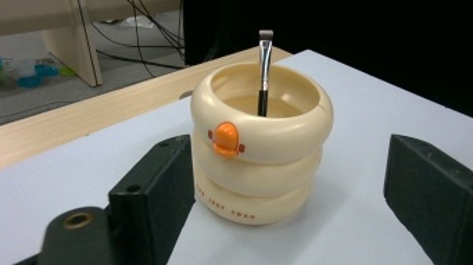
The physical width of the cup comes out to 9.6 cm.
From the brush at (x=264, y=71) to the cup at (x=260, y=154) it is 8.0 cm.
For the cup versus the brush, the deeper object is the brush.
